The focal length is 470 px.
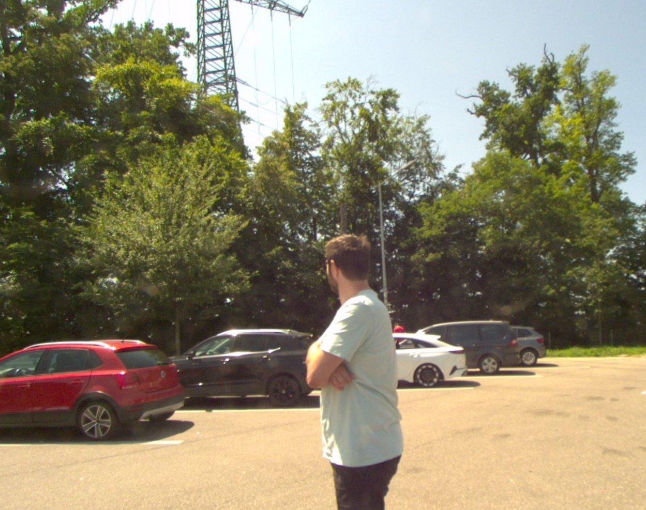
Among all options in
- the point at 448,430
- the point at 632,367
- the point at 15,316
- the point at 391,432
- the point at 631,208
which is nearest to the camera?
the point at 391,432

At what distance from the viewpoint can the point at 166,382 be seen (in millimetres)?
7835

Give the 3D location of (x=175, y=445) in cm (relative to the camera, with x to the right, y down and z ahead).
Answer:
(-219, 290, 714)

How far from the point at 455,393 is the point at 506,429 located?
402 cm

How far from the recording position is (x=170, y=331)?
75.0 ft

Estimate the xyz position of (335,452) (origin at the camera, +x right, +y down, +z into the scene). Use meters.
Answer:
(0.06, 0.78, 1.79)

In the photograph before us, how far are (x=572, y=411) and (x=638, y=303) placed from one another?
97.9 feet

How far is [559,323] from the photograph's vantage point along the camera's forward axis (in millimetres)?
29611

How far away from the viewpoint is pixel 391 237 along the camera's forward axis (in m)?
30.5

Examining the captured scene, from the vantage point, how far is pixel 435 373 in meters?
11.2

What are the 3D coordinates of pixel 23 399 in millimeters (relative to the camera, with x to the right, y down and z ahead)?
(-4327, 2163, 7315)

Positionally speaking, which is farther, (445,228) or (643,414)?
(445,228)

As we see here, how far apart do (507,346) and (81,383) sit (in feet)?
37.0

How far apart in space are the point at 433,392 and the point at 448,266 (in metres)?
15.7

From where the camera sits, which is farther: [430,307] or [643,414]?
[430,307]

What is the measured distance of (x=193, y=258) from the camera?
17.0m

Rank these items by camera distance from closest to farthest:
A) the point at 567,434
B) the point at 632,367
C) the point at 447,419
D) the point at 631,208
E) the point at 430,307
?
1. the point at 567,434
2. the point at 447,419
3. the point at 632,367
4. the point at 430,307
5. the point at 631,208

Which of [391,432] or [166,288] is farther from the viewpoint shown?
[166,288]

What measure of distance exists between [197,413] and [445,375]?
585cm

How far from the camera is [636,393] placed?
31.1 ft

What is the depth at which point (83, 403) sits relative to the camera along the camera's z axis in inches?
277

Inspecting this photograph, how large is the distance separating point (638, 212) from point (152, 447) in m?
42.9

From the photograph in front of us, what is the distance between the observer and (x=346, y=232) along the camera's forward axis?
86.3 feet
